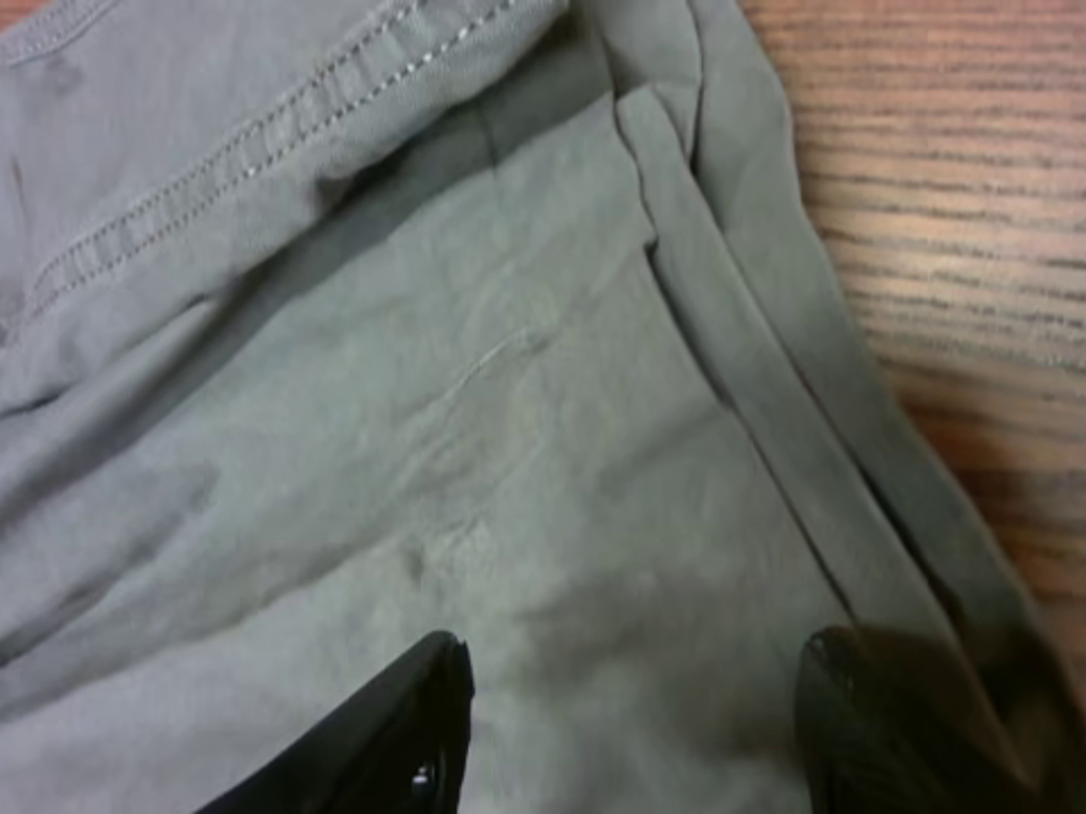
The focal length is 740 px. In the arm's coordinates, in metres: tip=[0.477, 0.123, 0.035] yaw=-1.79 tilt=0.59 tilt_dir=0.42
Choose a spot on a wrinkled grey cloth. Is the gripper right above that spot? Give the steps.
Wrinkled grey cloth: pixel (394, 369)
Where the gripper would land: (698, 616)
Gap right in the image ~ -0.065 m
Gap up in the image ~ 0.043 m
Image right, in the arm's axes = (cos(yaw), sin(yaw)) = (cos(-1.79), sin(-1.79)) = (-0.217, -0.976)
Image up, in the arm's axes = (-sin(yaw), cos(yaw)) = (0.976, -0.217)
Move = gap right * image right + gap up * image up = -0.065 * (-0.217, -0.976) + 0.043 * (0.976, -0.217) = (0.056, 0.054) m
Target = tip + move = (0.477, 0.123) + (0.056, 0.054) = (0.533, 0.177) m
Length of the move = sqrt(0.056**2 + 0.054**2) = 0.078 m
Lined up (within 0.02 m)? 0.078 >= 0.02, so no
